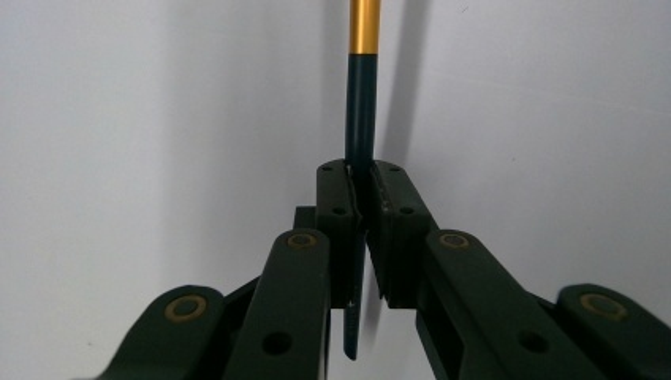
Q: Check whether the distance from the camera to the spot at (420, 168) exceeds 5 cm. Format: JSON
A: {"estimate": true}
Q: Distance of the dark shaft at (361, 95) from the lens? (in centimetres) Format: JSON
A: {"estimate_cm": 8.6}
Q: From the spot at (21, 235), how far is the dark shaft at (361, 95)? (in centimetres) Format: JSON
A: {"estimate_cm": 17.5}
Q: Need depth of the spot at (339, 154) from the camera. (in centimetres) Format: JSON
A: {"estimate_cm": 12.6}
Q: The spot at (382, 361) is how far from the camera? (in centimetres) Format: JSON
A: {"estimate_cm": 14.9}
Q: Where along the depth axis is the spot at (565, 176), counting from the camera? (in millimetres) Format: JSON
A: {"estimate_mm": 117}
